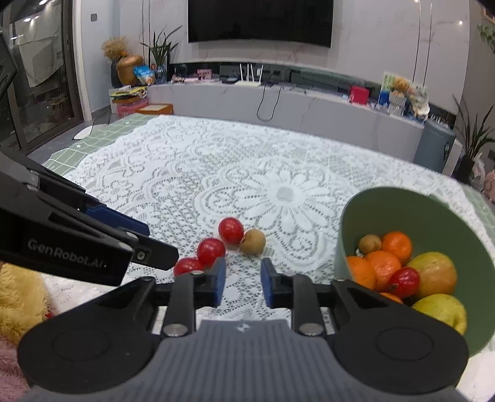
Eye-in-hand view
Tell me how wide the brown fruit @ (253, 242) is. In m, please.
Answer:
0.025
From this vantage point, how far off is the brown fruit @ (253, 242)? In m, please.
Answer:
0.242
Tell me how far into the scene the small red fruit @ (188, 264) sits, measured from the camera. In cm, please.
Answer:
21.1
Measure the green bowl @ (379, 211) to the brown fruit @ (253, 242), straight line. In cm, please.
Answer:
14.4
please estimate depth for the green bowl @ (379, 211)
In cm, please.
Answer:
22.6
